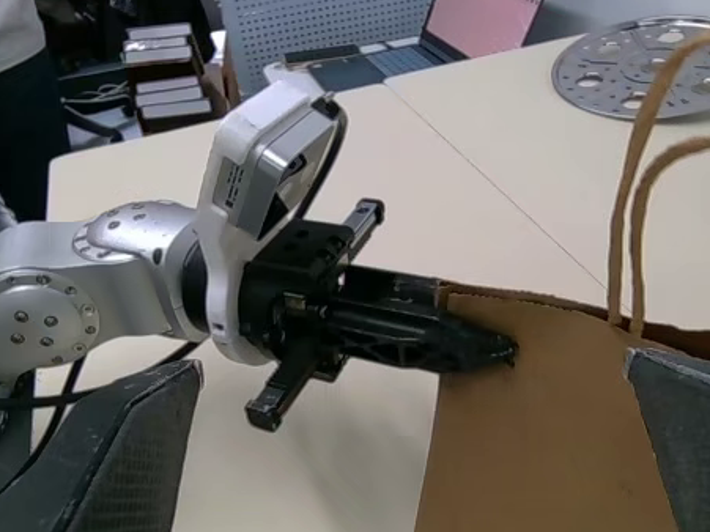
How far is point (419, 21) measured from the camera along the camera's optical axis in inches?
52.06

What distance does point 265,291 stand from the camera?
0.229 metres

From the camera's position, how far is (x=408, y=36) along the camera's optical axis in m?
1.342

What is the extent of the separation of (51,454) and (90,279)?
199mm

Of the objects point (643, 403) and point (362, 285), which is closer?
point (643, 403)

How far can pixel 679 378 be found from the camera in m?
0.087

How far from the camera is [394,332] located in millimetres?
218

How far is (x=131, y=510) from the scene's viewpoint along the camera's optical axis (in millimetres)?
70

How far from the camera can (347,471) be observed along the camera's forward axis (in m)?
0.326

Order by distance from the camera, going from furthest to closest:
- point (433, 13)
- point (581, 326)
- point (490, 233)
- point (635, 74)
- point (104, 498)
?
1. point (433, 13)
2. point (635, 74)
3. point (490, 233)
4. point (581, 326)
5. point (104, 498)

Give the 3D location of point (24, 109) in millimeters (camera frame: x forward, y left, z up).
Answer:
(971, 510, 241)

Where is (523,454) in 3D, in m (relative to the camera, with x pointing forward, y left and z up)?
(0.217, -0.060, -0.067)

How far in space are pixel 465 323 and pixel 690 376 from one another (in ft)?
0.423

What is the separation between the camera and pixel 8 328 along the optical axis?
25.1 centimetres

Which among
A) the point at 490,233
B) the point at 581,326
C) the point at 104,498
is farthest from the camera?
the point at 490,233

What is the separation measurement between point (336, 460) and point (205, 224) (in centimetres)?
17.5

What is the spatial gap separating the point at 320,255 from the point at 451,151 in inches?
15.67

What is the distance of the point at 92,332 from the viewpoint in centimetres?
26.3

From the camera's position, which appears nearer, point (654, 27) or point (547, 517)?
point (547, 517)

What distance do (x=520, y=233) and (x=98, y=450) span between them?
1.494 ft

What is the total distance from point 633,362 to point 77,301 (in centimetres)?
22.0

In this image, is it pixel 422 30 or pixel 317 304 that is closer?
pixel 317 304

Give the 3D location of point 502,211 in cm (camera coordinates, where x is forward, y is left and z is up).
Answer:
(51.8, -12.3, 4.4)
